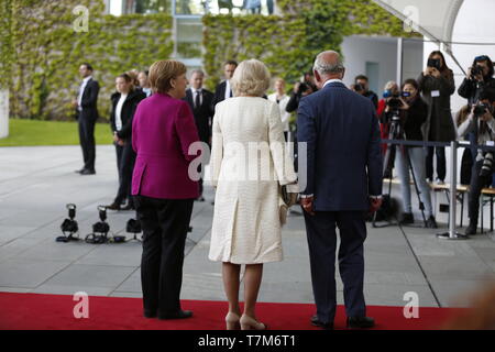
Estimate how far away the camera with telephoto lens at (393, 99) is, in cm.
932.0
